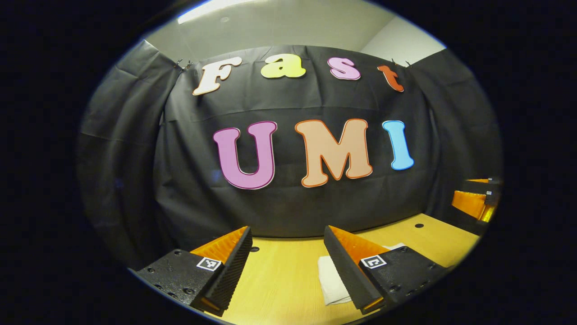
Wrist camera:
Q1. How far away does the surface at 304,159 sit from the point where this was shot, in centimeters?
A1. About 58.1 cm

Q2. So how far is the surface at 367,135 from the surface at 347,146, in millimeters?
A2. About 115 mm

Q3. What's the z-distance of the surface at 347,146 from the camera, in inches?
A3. About 22.1 in

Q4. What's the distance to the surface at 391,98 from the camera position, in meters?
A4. About 0.531 m

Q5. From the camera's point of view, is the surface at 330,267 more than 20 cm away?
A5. Yes

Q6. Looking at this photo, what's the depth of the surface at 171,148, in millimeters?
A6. About 592 mm

